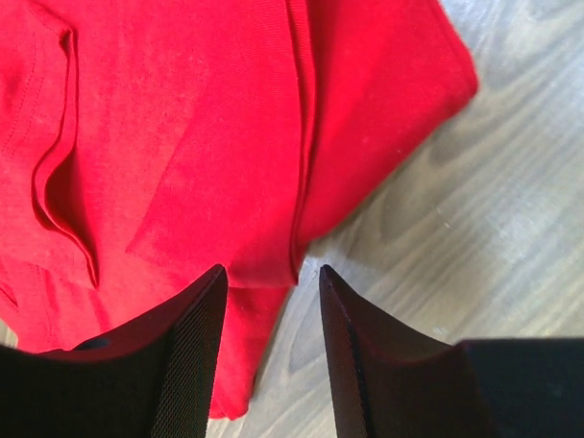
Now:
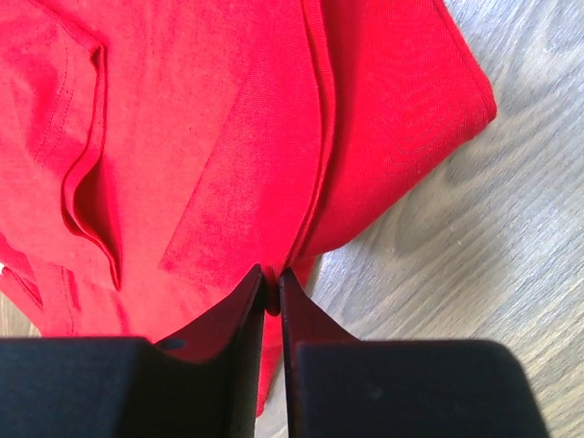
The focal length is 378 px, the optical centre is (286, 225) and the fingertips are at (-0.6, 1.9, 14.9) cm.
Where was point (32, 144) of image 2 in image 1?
[0, 136]
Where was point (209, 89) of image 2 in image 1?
[184, 73]
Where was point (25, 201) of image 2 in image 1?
out of view
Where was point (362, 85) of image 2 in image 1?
[342, 60]
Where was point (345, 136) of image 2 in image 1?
[323, 116]
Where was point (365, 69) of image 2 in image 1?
[345, 44]
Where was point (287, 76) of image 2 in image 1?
[263, 55]
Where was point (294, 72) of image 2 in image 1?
[271, 51]
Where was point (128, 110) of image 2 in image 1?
[101, 98]
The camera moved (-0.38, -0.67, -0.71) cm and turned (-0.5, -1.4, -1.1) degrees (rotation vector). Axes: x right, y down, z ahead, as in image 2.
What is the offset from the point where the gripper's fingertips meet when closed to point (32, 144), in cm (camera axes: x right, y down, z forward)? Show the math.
Same point in image 1: (0, 136)
Lens distortion: small
Corrected for the turn = (0, 136) rotated by (0.5, 1.4, 1.1) degrees = (15, 129)
Shift in x = 15 - 32 = -17 px
Pixels from centre = 15 - 286 = -271 px
Depth = (focal length * move right - pixels from centre * move ahead) / shift = (378 * (-0.38) - (-271) * (-0.71)) / (-17) = (-143.64 - 192.41) / (-17) = -336.05 / (-17) = 19.8 cm
Right of the camera ≈ -13.6 cm
Down from the camera ≈ -4.3 cm
From the fingertips = (right, down, depth) - fingertips = (-13.6, -4.3, 19.8) - (-0.6, 1.9, 14.9) = (-13.0, -6.2, 4.9) cm
Between the fingers? no
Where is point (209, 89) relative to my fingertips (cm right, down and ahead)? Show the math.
Same point in image 1: (184, 73)
Lens distortion: small
Corrected for the turn = (184, 73) rotated by (0.5, 1.4, 1.1) degrees = (196, 68)
Shift in y = 68 - 89 = -21 px
Pixels from centre = 68 - 225 = -157 px
Depth = (focal length * move down - pixels from centre * move ahead) / shift = (378 * (-0.67) - (-157) * (-0.71)) / (-21) = (-253.26 - 111.47) / (-21) = -364.73 / (-21) = 17.4 cm
Right of the camera = (x - centre x) * depth / focal length = (209 - 286) * 17.4 / 378 = -3.5 cm
Down from the camera = (y - centre y) * depth / focal length = (89 - 225) * 17.4 / 378 = -6.3 cm
From the fingertips = (right, down, depth) - fingertips = (-3.5, -6.3, 17.4) - (-0.6, 1.9, 14.9) = (-2.9, -8.2, 2.5) cm
Between the fingers? no
